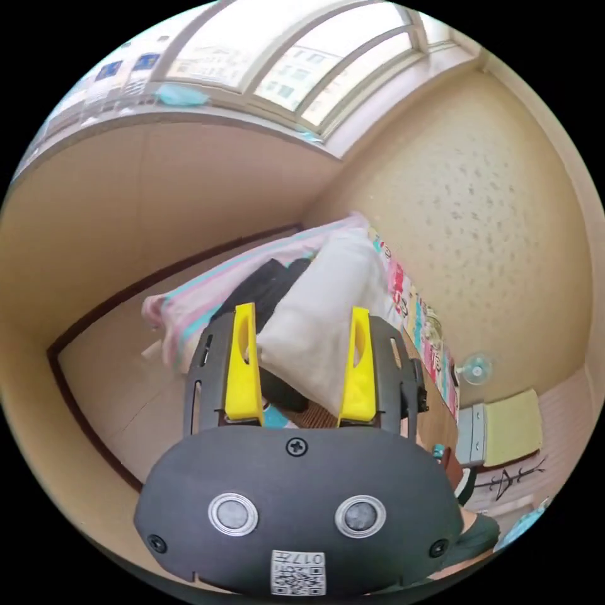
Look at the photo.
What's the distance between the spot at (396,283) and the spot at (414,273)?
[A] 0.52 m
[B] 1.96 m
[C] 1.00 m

A

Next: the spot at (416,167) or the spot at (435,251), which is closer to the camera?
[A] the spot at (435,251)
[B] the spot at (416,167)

B

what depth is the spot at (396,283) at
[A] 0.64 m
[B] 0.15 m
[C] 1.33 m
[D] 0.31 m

C

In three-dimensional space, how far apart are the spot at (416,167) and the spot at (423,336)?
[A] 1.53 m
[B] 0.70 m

A

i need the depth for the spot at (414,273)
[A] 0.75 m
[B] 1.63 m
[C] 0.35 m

B

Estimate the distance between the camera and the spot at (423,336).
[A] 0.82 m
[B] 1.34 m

B

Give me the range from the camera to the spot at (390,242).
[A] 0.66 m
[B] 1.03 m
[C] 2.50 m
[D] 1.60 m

D

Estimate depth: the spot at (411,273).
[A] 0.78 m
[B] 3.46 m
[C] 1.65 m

C

